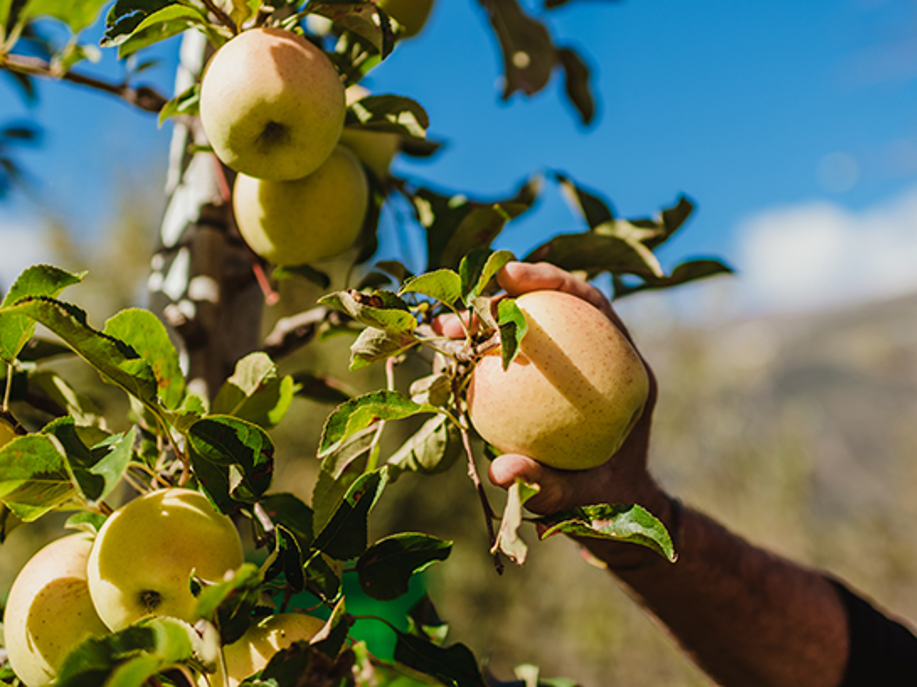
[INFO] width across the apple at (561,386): 0.082 m
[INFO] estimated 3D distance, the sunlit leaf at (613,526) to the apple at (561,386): 0.077 m
